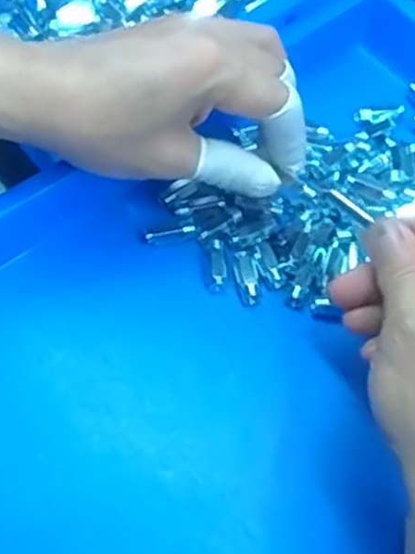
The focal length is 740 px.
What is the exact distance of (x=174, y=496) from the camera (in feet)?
1.14

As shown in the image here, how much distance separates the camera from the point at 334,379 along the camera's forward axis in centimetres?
38.4

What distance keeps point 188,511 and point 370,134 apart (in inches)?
9.73

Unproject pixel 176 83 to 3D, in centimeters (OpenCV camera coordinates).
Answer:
(-1.4, -8.3, 31.7)

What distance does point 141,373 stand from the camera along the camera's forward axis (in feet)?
1.23

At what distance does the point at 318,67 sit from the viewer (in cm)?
48.1

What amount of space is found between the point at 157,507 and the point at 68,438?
53 mm

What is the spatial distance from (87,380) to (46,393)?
0.02 metres

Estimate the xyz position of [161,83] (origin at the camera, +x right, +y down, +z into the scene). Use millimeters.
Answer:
(-20, -82, 315)

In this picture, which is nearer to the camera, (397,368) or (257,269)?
(397,368)

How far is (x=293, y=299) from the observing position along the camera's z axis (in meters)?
0.40

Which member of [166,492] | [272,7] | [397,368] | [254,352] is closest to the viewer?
[397,368]

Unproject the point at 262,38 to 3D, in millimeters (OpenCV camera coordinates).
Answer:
(26, -115, 360)

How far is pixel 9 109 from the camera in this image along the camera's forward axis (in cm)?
31.0

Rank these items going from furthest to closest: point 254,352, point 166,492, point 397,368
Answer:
point 254,352
point 166,492
point 397,368

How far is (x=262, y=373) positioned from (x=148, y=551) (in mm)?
103

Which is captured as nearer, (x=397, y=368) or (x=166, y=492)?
(x=397, y=368)

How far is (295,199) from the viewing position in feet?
1.38

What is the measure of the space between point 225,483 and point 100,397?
0.07 metres

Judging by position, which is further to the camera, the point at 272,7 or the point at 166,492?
the point at 272,7

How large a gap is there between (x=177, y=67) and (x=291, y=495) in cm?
20.1

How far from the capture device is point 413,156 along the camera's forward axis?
1.414 feet

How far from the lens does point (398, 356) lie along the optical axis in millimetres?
294
